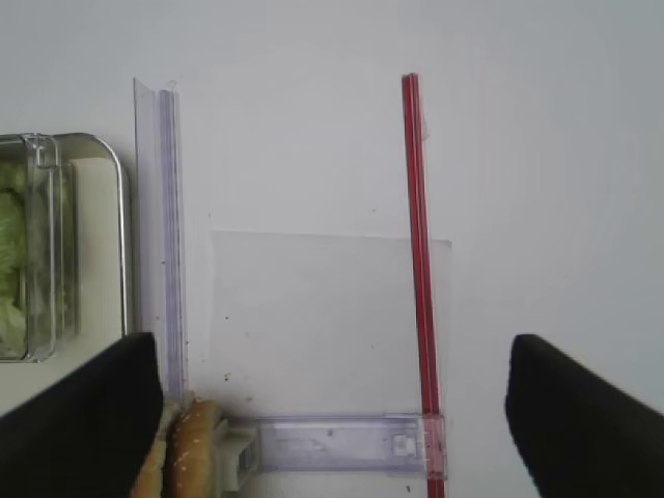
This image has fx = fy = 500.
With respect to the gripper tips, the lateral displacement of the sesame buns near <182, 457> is 7.6 centimetres to the left.
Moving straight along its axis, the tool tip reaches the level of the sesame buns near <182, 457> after 9.9 centimetres.
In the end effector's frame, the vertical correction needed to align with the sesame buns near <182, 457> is 12.5 centimetres down.
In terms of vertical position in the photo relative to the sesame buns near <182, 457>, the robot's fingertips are further up.
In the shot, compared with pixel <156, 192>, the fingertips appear lower.
